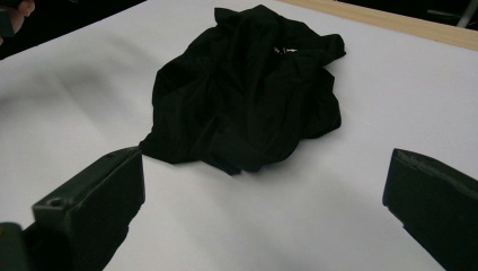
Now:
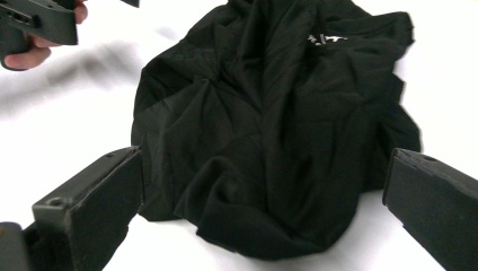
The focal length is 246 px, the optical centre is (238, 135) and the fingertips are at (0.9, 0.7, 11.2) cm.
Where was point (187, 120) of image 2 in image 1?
[197, 98]
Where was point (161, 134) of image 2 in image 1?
[178, 110]
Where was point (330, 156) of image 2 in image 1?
[284, 114]
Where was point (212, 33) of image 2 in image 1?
[208, 46]
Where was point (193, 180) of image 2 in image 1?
[202, 131]
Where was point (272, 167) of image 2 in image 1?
[250, 119]
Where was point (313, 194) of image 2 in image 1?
[274, 137]
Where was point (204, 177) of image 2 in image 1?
[210, 127]
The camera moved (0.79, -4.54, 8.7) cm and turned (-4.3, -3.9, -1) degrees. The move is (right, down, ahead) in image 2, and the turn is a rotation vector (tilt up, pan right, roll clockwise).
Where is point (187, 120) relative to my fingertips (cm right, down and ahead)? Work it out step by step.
Match in image 1: (197, 98)
Lens distortion: small
Corrected for the turn = (197, 98) rotated by (4.3, 3.9, 1) degrees = (214, 79)
Disparity in y = 79 − 120 = -41 px
Pixels from centre = 79 − 135 = -56 px
Depth = (focal length × move down − pixels from centre × move ahead) / disparity = (246 × (-4.54) − (-56) × 8.7) / (-41) = (-1116.84 − (-487.2)) / (-41) = -629.64 / (-41) = 15.4 cm
Right of the camera = (x − centre x) × depth / focal length = (187 − 238) × 15.4 / 246 = -3.2 cm
Down from the camera = (y − centre y) × depth / focal length = (120 − 135) × 15.4 / 246 = -0.9 cm
Offset = (right, down, depth) − fingertips = (-3.2, -0.9, 15.4) − (0.9, 0.7, 11.2) = (-4.1, -1.6, 4.2) cm
Between the fingers? no
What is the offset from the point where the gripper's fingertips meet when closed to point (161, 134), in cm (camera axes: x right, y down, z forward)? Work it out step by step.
Match in image 1: (178, 110)
Lens distortion: small
Corrected for the turn = (178, 110) rotated by (4.3, 3.9, 1) degrees = (196, 91)
Disparity in y = 91 − 134 = -43 px
Pixels from centre = 91 − 135 = -44 px
Depth = (focal length × move down − pixels from centre × move ahead) / disparity = (246 × (-4.54) − (-44) × 8.7) / (-43) = (-1116.84 − (-382.8)) / (-43) = -734.04 / (-43) = 17.1 cm
Right of the camera = (x − centre x) × depth / focal length = (161 − 238) × 17.1 / 246 = -5.4 cm
Down from the camera = (y − centre y) × depth / focal length = (134 − 135) × 17.1 / 246 = -0.1 cm
Offset = (right, down, depth) − fingertips = (-5.4, -0.1, 17.1) − (0.9, 0.7, 11.2) = (-6.3, -0.8, 5.9) cm
Between the fingers? no
